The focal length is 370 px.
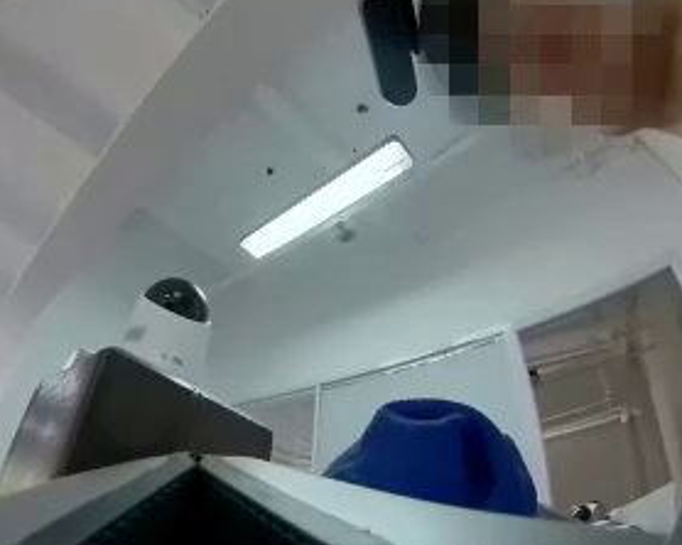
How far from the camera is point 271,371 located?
311.8cm

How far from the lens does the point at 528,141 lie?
2.677 meters

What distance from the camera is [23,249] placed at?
2867mm

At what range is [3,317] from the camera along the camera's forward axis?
5.600 feet

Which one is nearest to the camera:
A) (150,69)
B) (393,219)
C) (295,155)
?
(150,69)

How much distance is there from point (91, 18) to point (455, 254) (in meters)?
2.997

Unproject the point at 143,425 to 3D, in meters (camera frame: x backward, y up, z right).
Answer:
(-0.168, -0.084, -0.100)

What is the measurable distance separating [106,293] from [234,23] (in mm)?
2811

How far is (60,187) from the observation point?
2.493 meters

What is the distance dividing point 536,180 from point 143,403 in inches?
122.31

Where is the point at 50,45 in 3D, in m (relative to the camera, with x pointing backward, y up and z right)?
(-1.783, 1.655, -1.849)

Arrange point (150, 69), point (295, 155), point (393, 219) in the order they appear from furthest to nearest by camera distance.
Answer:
point (393, 219), point (295, 155), point (150, 69)

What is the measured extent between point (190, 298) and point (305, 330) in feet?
9.670

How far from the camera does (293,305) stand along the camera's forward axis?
136.48 inches

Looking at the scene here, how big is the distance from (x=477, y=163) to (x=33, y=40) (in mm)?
3377

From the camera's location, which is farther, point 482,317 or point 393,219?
point 393,219

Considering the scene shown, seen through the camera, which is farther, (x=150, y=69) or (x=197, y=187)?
(x=197, y=187)

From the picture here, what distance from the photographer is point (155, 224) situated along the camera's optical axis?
3442 mm

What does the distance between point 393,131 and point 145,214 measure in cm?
244.8

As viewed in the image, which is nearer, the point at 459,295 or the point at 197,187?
the point at 459,295

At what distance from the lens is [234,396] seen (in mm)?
3151

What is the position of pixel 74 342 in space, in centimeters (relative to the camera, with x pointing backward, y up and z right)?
(-233.4, -56.5, -202.4)

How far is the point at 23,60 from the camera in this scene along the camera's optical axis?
5.863ft
